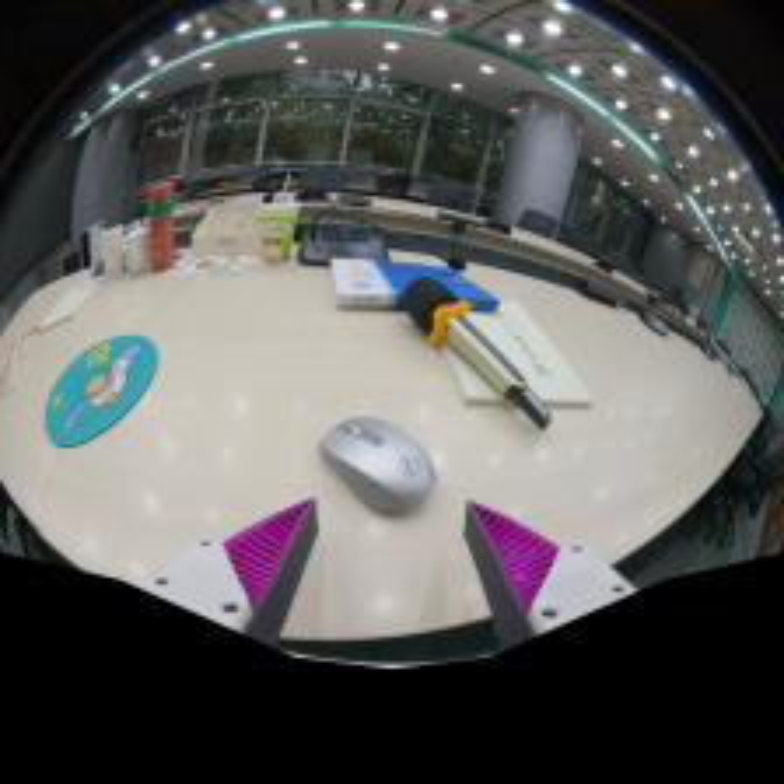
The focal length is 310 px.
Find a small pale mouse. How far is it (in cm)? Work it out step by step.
Position in the image: (383, 463)
Endpoints: (352, 489), (407, 434)
Span in pixels = sqrt((407 - 352)**2 + (489 - 434)**2) = 78 px
True span ~ 6.0 cm
Depth = focal length * true span / span in pixels = 310 * 6.0 / 78 = 23.8 cm
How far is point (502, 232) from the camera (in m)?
1.646
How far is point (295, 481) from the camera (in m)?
0.230
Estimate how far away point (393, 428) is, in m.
0.251
